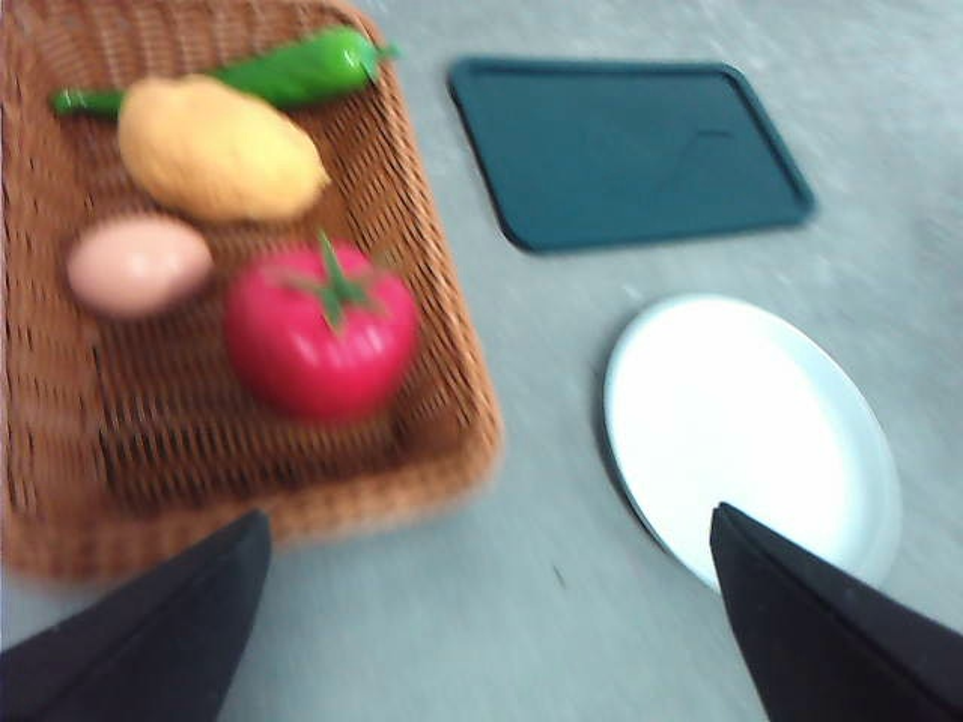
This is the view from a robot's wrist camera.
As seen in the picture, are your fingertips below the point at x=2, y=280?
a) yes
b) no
a
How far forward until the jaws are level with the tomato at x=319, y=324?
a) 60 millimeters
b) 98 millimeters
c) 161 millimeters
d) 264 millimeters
c
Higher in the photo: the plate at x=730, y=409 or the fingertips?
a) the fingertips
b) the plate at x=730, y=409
b
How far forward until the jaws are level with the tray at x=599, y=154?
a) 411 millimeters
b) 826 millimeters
a
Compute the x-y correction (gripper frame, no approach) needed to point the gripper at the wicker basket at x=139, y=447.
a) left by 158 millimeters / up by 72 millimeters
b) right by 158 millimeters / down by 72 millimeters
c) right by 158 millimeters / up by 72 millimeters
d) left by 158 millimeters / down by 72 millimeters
d
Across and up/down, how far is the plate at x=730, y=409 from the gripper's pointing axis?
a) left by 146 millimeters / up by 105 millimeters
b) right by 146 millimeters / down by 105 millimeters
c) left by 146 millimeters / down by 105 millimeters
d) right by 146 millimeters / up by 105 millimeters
b
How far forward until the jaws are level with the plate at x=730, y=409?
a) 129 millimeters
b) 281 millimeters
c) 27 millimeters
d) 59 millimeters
b
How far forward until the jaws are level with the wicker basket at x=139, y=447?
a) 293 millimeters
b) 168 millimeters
b
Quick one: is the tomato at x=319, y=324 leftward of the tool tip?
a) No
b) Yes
b
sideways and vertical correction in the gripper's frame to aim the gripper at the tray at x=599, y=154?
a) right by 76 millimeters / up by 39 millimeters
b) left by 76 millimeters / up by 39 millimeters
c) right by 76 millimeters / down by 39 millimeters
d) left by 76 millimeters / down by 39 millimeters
a
